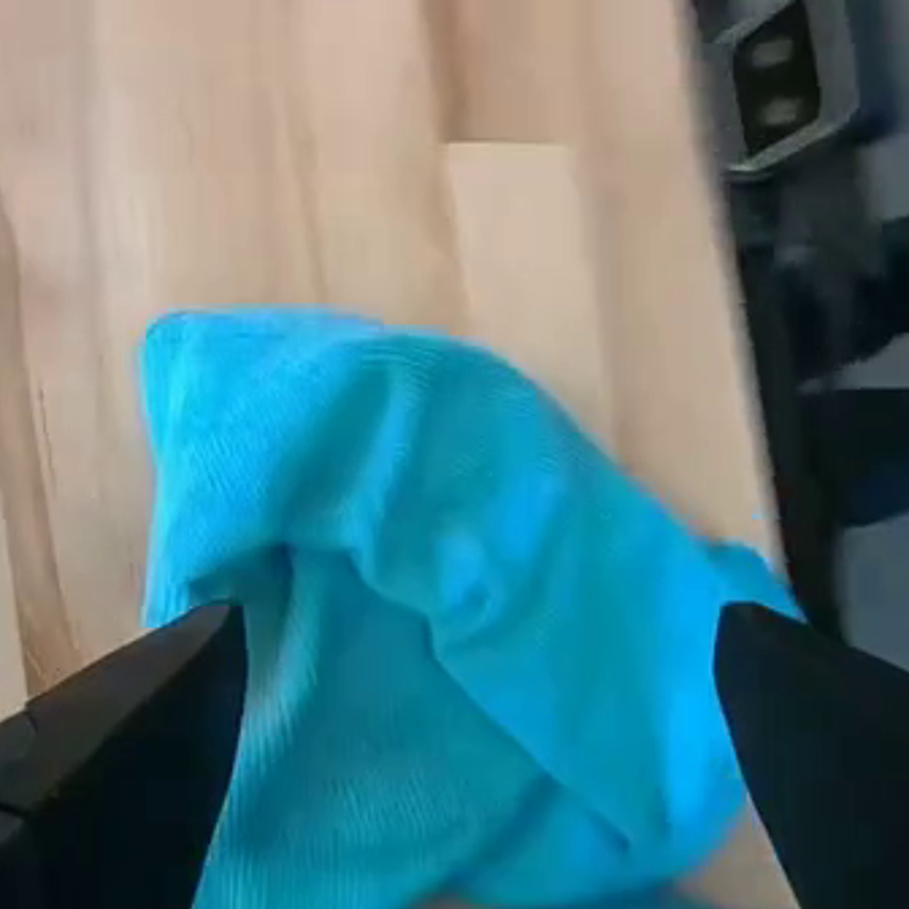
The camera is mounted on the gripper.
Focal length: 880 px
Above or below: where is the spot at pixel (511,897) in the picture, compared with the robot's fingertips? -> below
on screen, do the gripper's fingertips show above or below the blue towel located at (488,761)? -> above
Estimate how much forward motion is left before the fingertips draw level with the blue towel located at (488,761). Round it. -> 0.10 meters
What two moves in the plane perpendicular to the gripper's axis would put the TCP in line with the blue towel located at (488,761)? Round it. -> right: 0.01 meters, down: 0.09 meters
